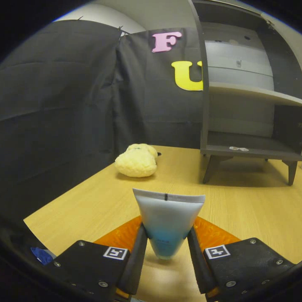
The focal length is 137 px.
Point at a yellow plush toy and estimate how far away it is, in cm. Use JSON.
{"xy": [136, 162], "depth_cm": 41.7}
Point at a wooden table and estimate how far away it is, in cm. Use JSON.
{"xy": [253, 210], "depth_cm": 26.1}
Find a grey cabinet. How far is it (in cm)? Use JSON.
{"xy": [253, 92], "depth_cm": 28.9}
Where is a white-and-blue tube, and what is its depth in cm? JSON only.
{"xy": [167, 220], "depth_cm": 9.3}
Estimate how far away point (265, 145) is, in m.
0.38
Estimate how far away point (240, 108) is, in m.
0.50
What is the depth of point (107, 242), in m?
0.08
